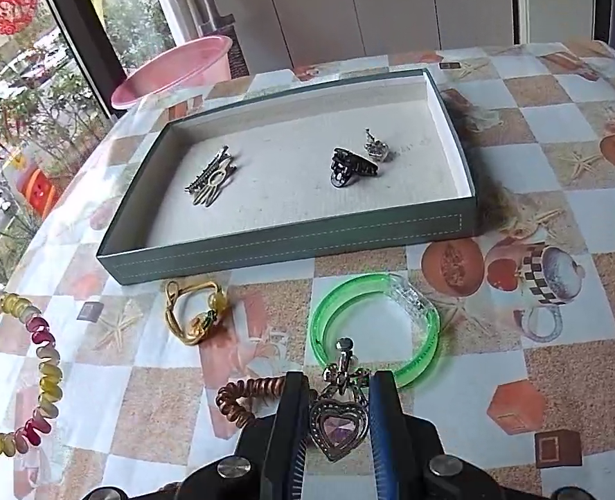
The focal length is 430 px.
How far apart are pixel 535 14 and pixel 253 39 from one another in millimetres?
1035

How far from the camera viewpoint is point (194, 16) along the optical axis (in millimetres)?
1432

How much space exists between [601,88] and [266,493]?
48.8 centimetres

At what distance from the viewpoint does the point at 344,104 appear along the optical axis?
426 millimetres

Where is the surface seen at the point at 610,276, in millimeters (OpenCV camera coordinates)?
(193, 14, 222)

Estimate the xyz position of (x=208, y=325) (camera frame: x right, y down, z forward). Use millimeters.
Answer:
(-65, 49, 270)

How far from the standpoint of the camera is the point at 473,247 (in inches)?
10.58

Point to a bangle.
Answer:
[420,340]

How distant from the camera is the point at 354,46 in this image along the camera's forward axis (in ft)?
4.885

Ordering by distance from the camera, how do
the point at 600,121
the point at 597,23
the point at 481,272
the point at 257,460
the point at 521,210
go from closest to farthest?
the point at 257,460 → the point at 481,272 → the point at 521,210 → the point at 600,121 → the point at 597,23

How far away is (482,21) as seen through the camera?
1.311 m

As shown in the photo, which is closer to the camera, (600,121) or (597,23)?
(600,121)

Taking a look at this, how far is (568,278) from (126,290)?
33.1 cm

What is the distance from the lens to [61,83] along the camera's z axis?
1033 millimetres

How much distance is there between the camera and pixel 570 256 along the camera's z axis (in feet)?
0.791

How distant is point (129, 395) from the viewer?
25.9 centimetres

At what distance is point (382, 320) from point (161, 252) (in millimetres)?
166

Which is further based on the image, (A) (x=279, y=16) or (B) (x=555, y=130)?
(A) (x=279, y=16)

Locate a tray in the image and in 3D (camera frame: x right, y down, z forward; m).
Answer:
[292,243], at (-0.010, -0.004, 0.289)
